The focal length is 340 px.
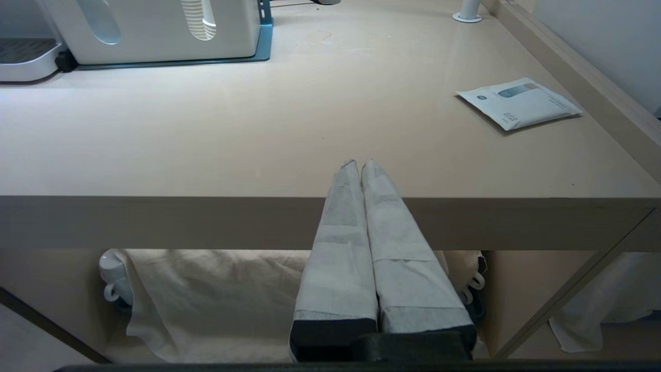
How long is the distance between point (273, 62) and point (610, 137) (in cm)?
46.1

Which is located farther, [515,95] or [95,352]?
[95,352]

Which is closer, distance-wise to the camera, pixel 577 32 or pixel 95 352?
pixel 577 32

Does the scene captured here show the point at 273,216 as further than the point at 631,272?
No

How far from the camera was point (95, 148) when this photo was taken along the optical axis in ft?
1.246

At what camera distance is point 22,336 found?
0.569m

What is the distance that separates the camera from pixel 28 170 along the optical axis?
35.4 centimetres

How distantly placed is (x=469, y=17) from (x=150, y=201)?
2.142ft

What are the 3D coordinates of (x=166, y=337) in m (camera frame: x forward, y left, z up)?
(0.702, 0.345, -0.309)

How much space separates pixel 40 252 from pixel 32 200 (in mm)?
287

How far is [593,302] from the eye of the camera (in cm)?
66.7

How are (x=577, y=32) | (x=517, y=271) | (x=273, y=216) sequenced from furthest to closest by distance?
1. (x=517, y=271)
2. (x=577, y=32)
3. (x=273, y=216)

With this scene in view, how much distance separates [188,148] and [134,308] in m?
0.486

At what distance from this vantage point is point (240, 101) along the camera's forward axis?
1.473 feet

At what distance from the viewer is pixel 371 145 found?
1.239 ft

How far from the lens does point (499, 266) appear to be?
637 mm

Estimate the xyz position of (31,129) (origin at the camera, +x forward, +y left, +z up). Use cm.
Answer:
(40.7, 36.5, 7.4)

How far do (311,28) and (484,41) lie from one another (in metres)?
0.312

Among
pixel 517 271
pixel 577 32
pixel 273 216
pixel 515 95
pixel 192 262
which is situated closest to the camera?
pixel 273 216

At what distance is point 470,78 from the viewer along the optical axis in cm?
48.7

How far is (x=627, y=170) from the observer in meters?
0.344

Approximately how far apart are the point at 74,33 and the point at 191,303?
509 millimetres

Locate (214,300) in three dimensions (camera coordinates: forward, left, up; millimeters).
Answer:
(686, 238, -225)
